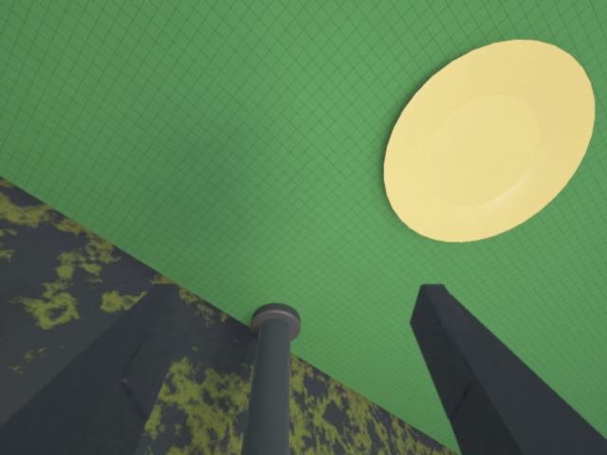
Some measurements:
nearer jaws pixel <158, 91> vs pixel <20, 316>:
Pixel <158, 91>
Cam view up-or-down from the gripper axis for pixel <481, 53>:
Up
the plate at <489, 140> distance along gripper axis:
30 cm
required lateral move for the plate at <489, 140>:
Right
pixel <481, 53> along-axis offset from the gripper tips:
29 cm
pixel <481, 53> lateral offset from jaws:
Right 20 cm
